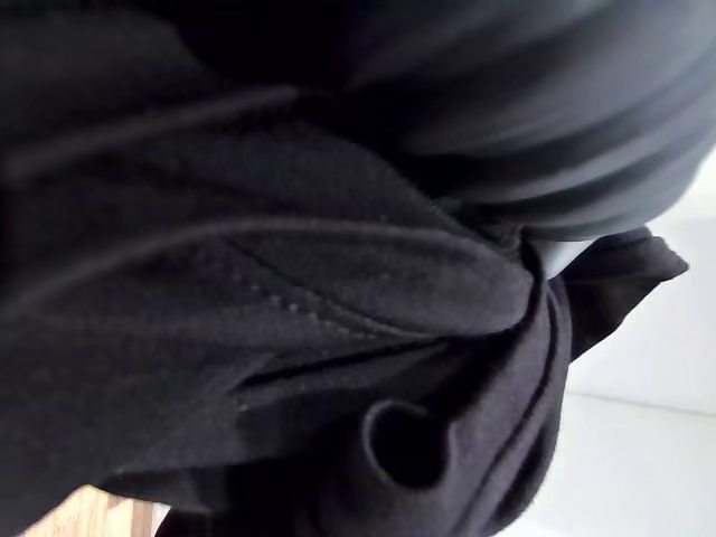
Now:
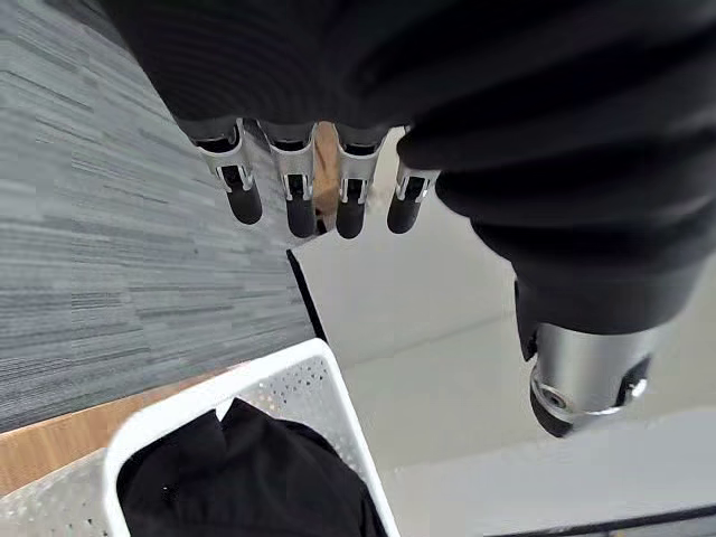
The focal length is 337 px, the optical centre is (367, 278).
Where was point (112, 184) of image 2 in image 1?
hidden
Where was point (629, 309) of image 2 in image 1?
on the gripper
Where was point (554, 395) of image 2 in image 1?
moved
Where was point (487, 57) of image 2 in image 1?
on the gripper
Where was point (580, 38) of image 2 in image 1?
on the gripper
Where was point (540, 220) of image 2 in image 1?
on the gripper
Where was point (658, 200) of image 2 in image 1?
on the gripper
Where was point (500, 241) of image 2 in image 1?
on the gripper
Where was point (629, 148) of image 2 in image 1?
on the gripper
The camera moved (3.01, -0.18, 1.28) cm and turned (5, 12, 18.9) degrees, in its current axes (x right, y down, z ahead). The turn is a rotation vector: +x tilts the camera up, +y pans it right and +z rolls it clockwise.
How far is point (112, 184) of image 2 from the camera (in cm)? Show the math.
Same point in image 1: hidden, so can't triangulate
Estimated depth ≈ 84.1 cm
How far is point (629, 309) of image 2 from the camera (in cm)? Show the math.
Same point in image 1: it moves with the camera, so can't triangulate
Estimated depth ≈ 6.5 cm
